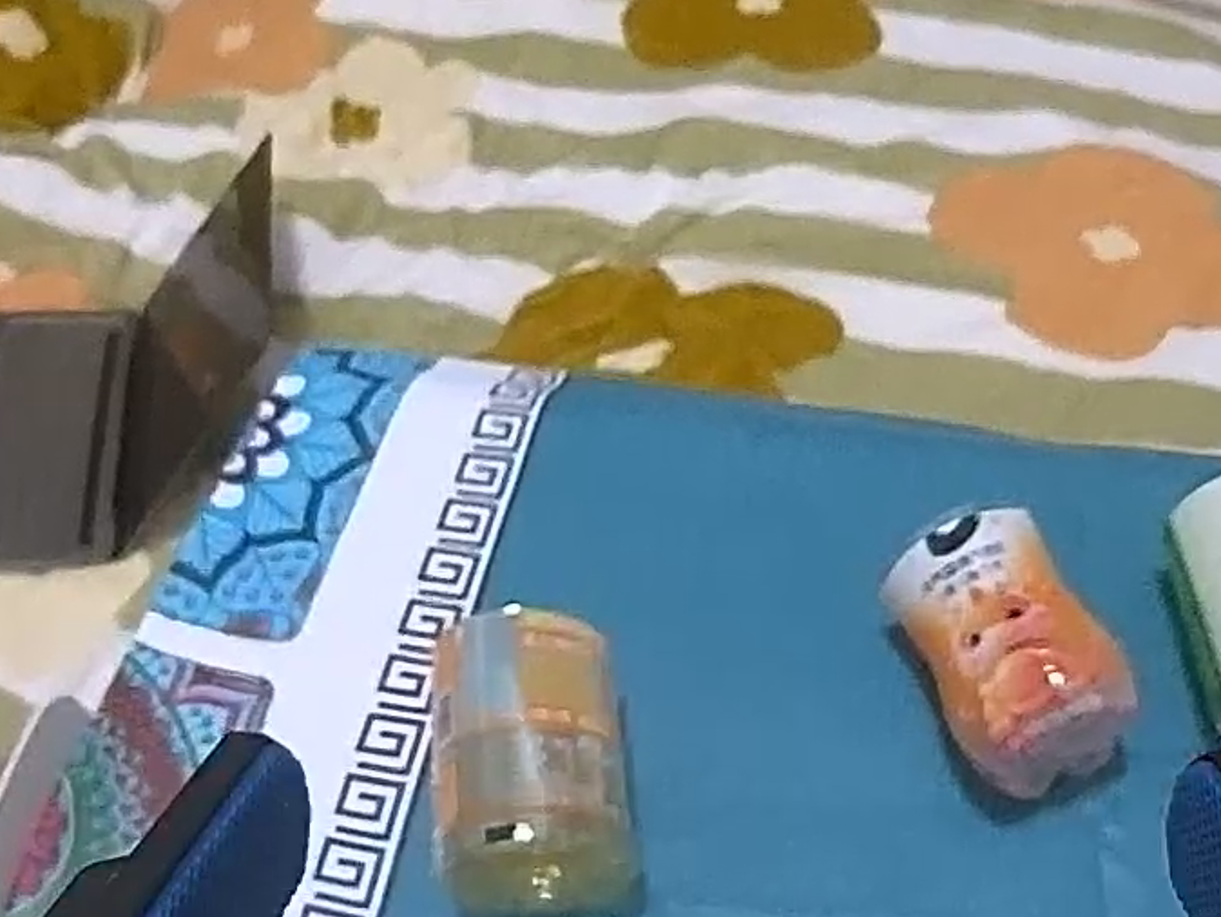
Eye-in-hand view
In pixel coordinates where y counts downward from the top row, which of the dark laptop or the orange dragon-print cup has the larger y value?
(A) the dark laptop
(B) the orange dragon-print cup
(B)
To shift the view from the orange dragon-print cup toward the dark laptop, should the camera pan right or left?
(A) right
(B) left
(B)
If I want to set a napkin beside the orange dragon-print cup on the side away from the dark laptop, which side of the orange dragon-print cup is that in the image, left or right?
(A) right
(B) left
(A)
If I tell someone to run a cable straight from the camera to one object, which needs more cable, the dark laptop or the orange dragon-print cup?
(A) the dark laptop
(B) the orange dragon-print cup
(A)
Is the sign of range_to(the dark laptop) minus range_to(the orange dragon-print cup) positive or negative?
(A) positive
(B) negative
(A)
